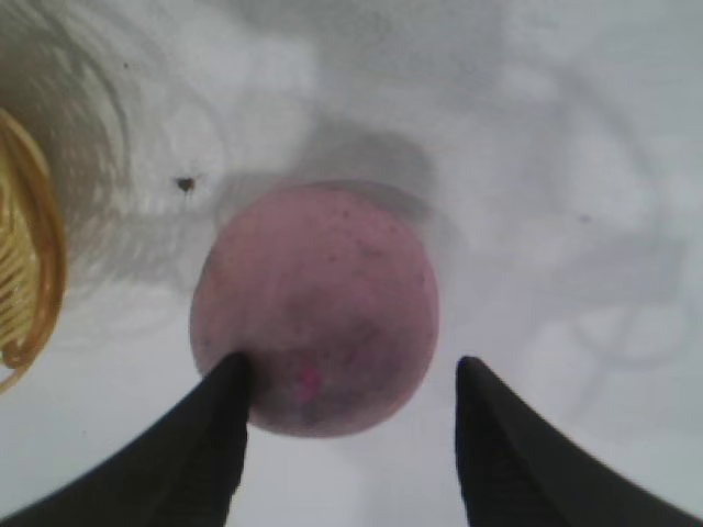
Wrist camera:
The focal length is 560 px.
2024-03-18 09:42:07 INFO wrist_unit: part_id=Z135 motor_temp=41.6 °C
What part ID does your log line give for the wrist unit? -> The log line gives the part ID as Z135.
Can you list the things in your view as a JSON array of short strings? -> ["rounded pink object", "gold-rimmed object", "pale grey and white surface", "two dark gripper fingers"]
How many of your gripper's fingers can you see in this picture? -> Two fingers
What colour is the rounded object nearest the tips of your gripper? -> The rounded object is a dusty pink.
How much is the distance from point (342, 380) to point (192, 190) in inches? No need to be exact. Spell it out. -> three inches
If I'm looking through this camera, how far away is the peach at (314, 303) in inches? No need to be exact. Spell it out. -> five inches
